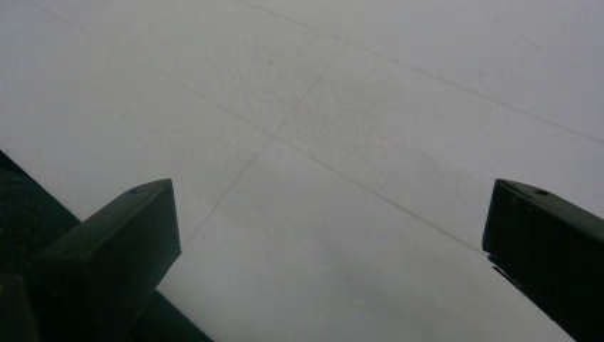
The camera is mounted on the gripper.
Question: Who's closer to the camera, the surface at x=245, y=63 or the surface at x=419, y=301?
Answer: surface at x=419, y=301

Question: Farther one, the surface at x=495, y=281 or the surface at x=409, y=39?
Answer: surface at x=409, y=39

Question: I'd like to know the distance between the surface at x=419, y=301 and the surface at x=245, y=63. Report lengths in m. Roughly is fine. Leave out the unit.
Answer: 0.19

Question: depth check: the surface at x=39, y=81 vs the surface at x=158, y=160, which is farther
Answer: surface at x=39, y=81

Question: Give me the direct distance from the surface at x=158, y=160 to the surface at x=409, y=39. Report lengths in m. Roughly is fine. Leave out the unit.
Answer: 0.19

Question: does the surface at x=121, y=30 sit further than 0.37m away from the lens
Answer: No

